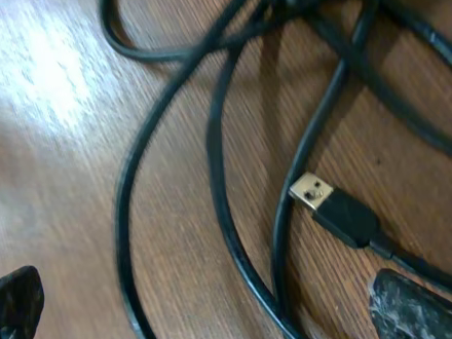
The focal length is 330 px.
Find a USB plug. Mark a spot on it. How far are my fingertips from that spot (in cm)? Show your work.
Where the fingertips would meet: at (206, 292), depth ≈ 9.5 cm
USB plug: at (345, 217), depth ≈ 12.2 cm
Ahead = object depth − fingertip depth = 12.2 − 9.5 = 2.7 cm
Right of the fingertips ≈ 5.1 cm
Down from the fingertips ≈ -1.8 cm
Straight-line distance = √(ahead² + right² + down²) = √(2.7² + 5.1² + (-1.8)²) = 6.0 cm
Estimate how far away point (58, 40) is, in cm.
18.7
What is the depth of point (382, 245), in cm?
11.7
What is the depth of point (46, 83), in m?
0.185
